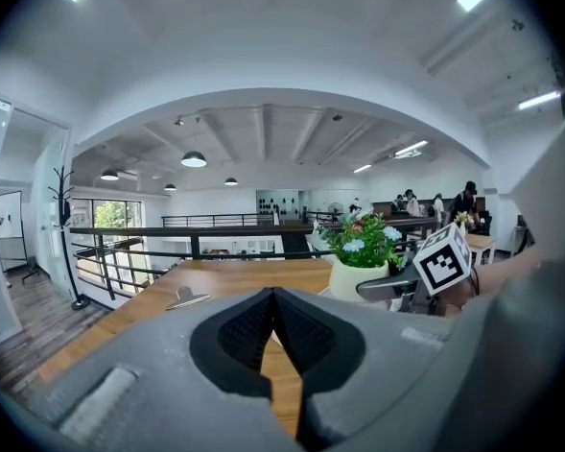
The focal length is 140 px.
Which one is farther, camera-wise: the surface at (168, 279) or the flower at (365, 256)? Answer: the surface at (168, 279)
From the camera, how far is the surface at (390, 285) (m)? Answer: 0.21 m
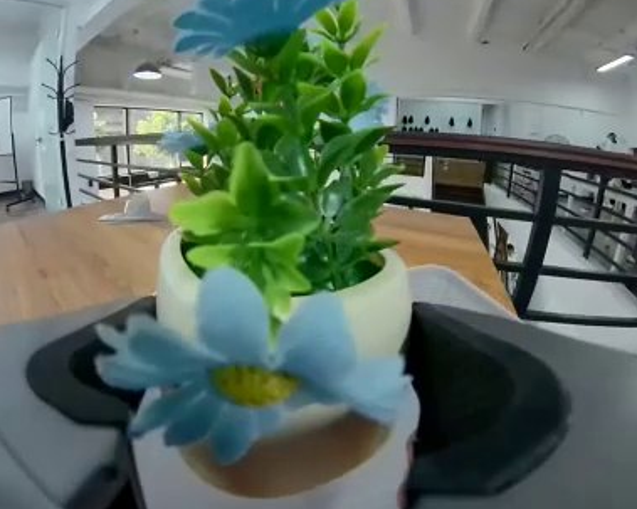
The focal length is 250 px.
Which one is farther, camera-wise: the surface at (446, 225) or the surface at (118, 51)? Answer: the surface at (118, 51)
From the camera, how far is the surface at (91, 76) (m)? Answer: 3.10 m
